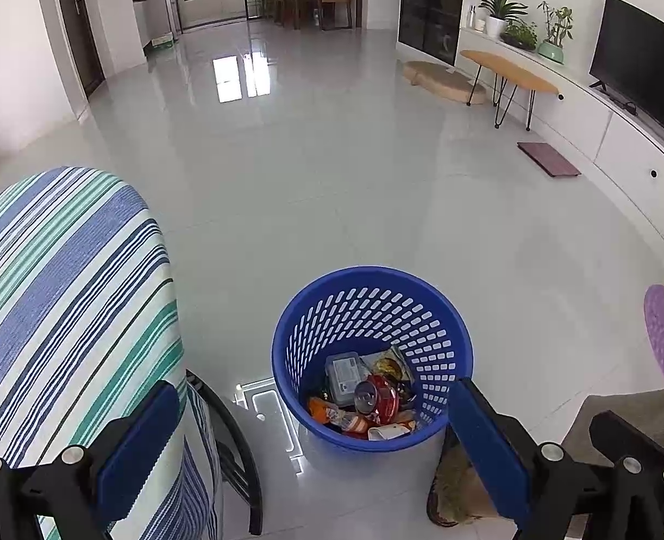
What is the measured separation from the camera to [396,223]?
3.116 feet

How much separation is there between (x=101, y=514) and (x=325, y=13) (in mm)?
4352

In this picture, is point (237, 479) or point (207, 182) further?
point (207, 182)

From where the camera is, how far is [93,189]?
0.879 ft

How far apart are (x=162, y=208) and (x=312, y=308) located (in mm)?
796

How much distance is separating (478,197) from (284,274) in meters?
0.710

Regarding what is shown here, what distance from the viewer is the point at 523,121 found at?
4.959ft

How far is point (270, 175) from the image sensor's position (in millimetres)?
1106

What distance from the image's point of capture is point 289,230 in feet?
3.044

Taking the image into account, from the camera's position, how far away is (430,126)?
138.5 centimetres

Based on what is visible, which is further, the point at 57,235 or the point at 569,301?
the point at 569,301

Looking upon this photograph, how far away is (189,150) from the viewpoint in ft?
4.122

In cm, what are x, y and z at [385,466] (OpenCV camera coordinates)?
(10.5, 36.2, 53.9)

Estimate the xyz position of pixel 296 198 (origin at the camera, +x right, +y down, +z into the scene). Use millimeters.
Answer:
(-107, -222, 1018)

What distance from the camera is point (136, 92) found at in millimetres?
1967

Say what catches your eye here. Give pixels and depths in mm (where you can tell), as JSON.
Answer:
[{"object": "blue perforated trash basket", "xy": [309, 327], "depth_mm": 516}, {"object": "grey packet", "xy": [342, 373], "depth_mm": 576}, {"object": "red can", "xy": [376, 395], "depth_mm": 513}, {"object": "striped blue-green cloth", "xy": [16, 337]}]

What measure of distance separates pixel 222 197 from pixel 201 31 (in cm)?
437.6

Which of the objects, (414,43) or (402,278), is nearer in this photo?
(402,278)
